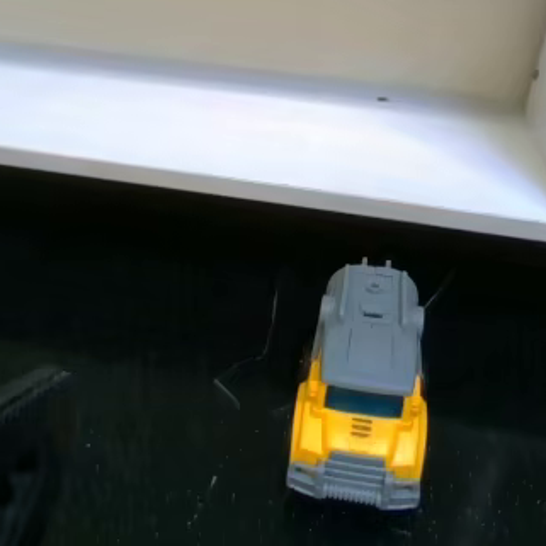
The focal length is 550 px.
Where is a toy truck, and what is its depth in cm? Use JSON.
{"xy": [361, 409], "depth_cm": 22.3}
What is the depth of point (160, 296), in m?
0.355
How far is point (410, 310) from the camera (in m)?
0.252
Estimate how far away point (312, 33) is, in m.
0.442
